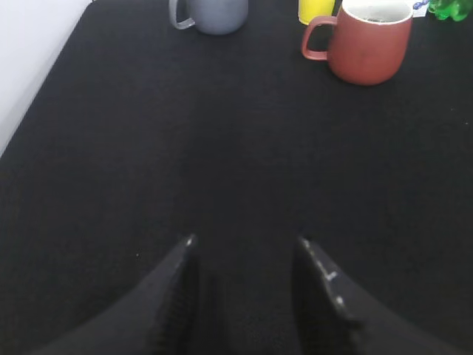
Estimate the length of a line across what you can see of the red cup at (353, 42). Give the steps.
Real span ≈ 11.7 cm
Opposite edges: (302, 42), (407, 42)
Span in the image = 407 - 302 = 105 px
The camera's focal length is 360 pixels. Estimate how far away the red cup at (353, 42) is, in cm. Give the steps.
Depth = focal length * real span / span in the image = 360 * 11.7 / 105 = 40.1 cm
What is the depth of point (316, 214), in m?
0.320
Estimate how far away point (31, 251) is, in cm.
30.4
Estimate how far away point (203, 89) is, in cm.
44.0
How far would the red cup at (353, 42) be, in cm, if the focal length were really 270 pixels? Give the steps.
Depth = focal length * real span / span in the image = 270 * 11.7 / 105 = 30.1 cm
